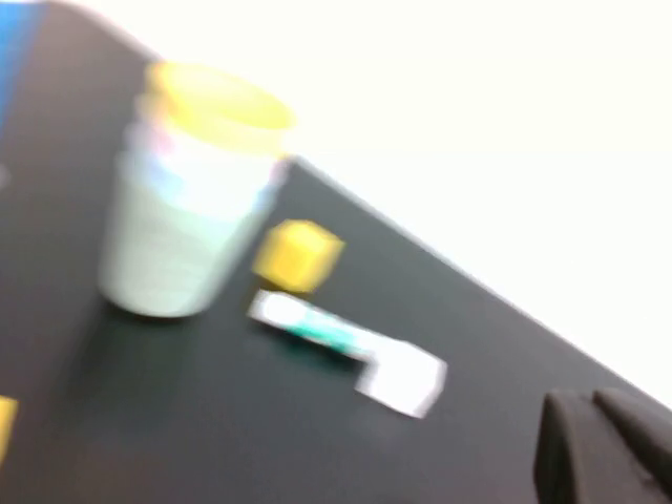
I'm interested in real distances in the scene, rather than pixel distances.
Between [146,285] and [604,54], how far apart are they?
0.451m

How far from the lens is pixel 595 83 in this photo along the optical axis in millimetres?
572

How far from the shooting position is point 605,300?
62.9 centimetres

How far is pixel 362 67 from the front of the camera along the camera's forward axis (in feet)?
2.034

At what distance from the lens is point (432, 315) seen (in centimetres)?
47.5

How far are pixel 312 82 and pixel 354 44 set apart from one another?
56 mm

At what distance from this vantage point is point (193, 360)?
33.4 cm

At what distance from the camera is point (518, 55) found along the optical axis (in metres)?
0.589

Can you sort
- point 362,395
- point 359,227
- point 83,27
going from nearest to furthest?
point 362,395, point 359,227, point 83,27

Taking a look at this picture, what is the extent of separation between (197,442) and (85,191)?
0.206 m

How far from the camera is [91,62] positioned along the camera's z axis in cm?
58.8

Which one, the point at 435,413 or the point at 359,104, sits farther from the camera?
the point at 359,104

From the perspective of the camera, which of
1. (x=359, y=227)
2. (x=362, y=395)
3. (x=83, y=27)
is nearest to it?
(x=362, y=395)

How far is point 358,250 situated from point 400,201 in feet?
0.508

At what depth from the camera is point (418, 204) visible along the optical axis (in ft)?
2.118

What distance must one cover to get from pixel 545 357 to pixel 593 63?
267 mm

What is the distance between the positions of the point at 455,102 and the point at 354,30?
118mm

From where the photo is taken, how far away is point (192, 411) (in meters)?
0.304

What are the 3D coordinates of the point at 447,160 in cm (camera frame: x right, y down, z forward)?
(11.8, -9.8, 62.5)

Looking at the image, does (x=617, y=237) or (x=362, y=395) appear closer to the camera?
(x=362, y=395)

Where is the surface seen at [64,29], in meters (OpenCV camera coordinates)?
(-0.256, -0.224, 0.624)

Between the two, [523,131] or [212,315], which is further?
[523,131]

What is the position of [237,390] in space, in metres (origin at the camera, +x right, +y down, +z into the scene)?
(-0.046, 0.068, 0.328)
